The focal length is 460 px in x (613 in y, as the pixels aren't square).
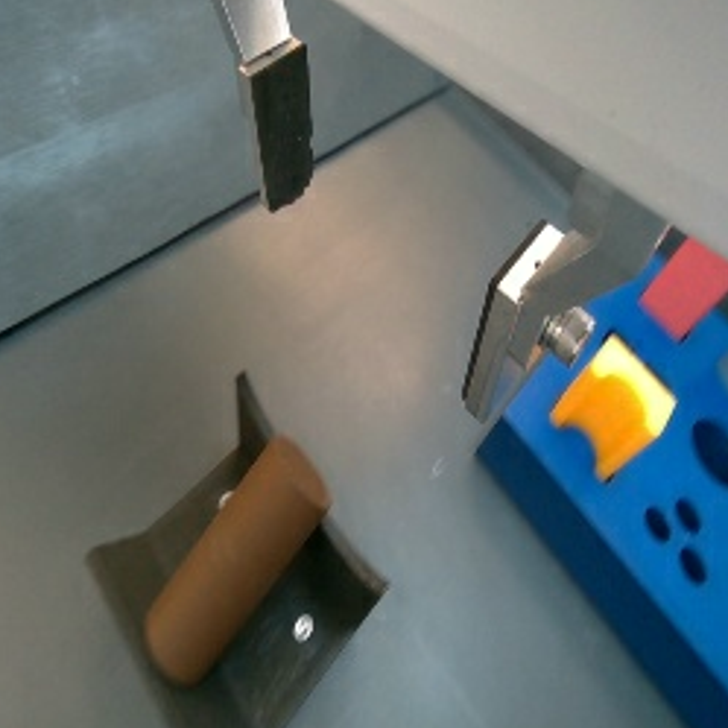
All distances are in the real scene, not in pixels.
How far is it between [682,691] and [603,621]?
0.049 metres

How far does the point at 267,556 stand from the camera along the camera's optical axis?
0.220 meters

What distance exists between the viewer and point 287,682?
0.852 feet

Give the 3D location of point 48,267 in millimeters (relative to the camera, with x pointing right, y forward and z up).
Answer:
(-229, 324, 53)

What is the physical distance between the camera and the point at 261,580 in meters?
0.224

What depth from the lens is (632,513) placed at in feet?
0.993

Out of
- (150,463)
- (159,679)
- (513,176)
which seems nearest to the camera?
(159,679)

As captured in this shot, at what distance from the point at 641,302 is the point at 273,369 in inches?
12.30

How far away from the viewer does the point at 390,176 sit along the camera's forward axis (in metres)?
0.472

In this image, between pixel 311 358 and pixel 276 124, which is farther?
pixel 311 358

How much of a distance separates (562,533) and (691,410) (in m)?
0.133

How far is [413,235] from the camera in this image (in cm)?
44.3

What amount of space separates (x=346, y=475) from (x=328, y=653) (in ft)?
0.296

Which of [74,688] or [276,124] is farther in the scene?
[74,688]

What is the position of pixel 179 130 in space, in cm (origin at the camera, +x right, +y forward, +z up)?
(-15.3, 37.2, 14.5)

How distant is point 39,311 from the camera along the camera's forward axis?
32.3 cm

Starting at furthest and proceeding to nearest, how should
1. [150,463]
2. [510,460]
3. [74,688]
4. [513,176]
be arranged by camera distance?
[513,176] → [510,460] → [150,463] → [74,688]

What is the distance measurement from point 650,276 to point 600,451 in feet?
0.564

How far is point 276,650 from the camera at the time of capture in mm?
265

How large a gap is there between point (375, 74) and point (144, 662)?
1.489ft

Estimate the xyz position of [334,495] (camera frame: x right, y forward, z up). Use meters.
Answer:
(-0.020, 0.319, -0.069)

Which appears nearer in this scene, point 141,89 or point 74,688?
point 74,688

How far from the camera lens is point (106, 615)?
0.260 metres
